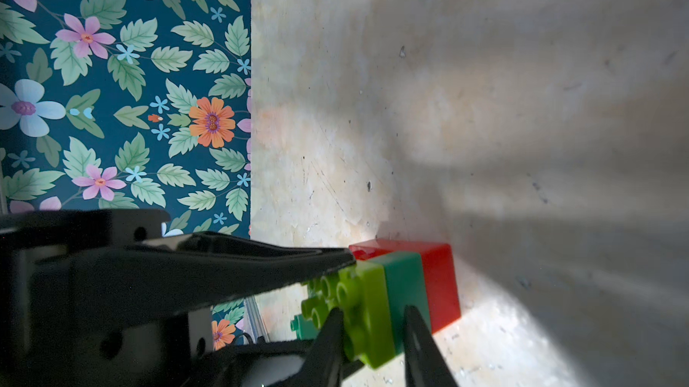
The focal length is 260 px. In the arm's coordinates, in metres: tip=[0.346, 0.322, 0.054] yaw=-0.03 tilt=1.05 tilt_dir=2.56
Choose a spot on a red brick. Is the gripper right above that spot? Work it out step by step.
Red brick: pixel (439, 269)
Spot straight below the gripper: (369, 320)
Offset right in the picture ~ 0.005 m
Offset up in the picture ~ 0.013 m
Picture right, in the arm's axes = (cos(yaw), sin(yaw)) = (cos(-0.03), sin(-0.03)) = (1.000, -0.030)
Picture up, in the arm's axes = (-sin(yaw), cos(yaw)) = (0.030, 1.000)
Move = offset right * picture right + offset up * picture up = 0.005 * (1.000, -0.030) + 0.013 * (0.030, 1.000) = (0.005, 0.013) m
Target = tip + move = (0.346, 0.322) + (0.005, 0.013) = (0.351, 0.335) m
Length of the move = sqrt(0.005**2 + 0.013**2) = 0.014 m
Lined up (within 0.02 m)? 0.014 < 0.02, so yes
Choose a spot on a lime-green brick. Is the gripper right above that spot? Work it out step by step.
Lime-green brick: pixel (366, 321)
Spot straight below the gripper: (369, 320)
Offset right in the picture ~ 0.005 m
Offset up in the picture ~ 0.003 m
Picture right, in the arm's axes = (cos(yaw), sin(yaw)) = (cos(-0.03), sin(-0.03)) = (1.000, -0.030)
Picture up, in the arm's axes = (-sin(yaw), cos(yaw)) = (0.030, 1.000)
Move = offset right * picture right + offset up * picture up = 0.005 * (1.000, -0.030) + 0.003 * (0.030, 1.000) = (0.005, 0.003) m
Target = tip + move = (0.346, 0.322) + (0.005, 0.003) = (0.351, 0.325) m
Length of the move = sqrt(0.005**2 + 0.003**2) = 0.006 m
Lined up (within 0.02 m)? 0.006 < 0.02, so yes
